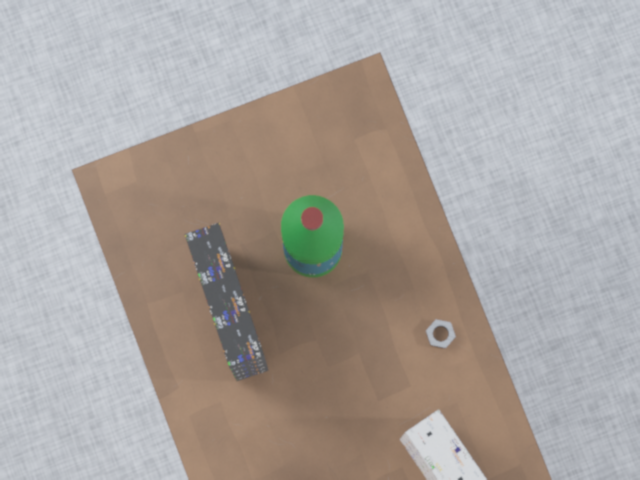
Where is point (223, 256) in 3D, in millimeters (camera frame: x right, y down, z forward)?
(-132, 23, 2918)

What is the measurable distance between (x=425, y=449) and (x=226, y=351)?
308 mm

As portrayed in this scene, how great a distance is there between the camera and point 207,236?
2922 millimetres

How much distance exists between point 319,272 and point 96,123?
108.3 cm

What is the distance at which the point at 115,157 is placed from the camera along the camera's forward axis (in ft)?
10.557

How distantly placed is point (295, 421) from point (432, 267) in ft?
1.011

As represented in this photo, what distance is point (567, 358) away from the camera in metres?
4.034

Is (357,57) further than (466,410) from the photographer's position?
Yes

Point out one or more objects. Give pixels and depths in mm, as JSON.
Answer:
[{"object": "nut", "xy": [446, 327], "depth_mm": 3162}]

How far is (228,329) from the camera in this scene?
2.904 metres

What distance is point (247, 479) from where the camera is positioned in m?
3.151

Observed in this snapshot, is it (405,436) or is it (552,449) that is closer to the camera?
(405,436)

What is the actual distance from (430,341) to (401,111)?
1.161 ft

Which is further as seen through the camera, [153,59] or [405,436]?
[153,59]

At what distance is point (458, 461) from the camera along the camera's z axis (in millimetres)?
2940

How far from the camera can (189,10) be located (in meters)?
4.127

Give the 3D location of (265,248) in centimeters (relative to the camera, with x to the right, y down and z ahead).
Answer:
(-8.2, 1.3, 319.9)

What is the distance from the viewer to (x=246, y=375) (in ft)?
10.253
